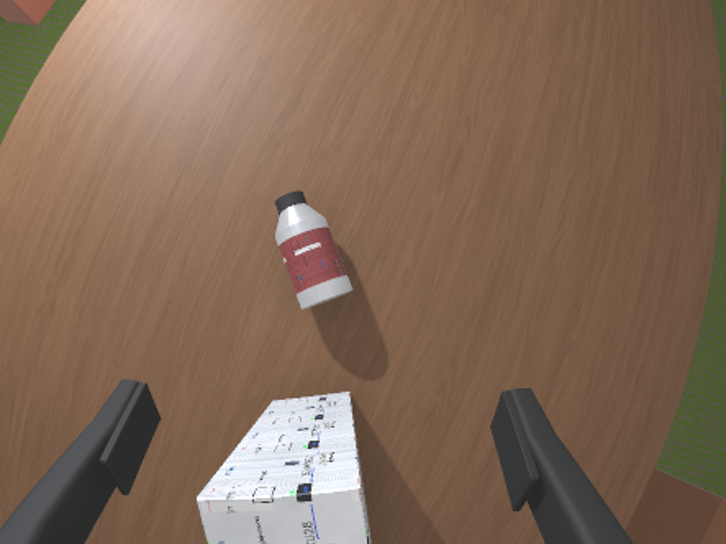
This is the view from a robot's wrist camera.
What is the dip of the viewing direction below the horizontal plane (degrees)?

84

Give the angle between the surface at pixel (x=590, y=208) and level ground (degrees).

0

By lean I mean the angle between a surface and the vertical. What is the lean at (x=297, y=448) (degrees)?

0

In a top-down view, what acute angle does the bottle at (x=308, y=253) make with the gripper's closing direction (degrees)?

68

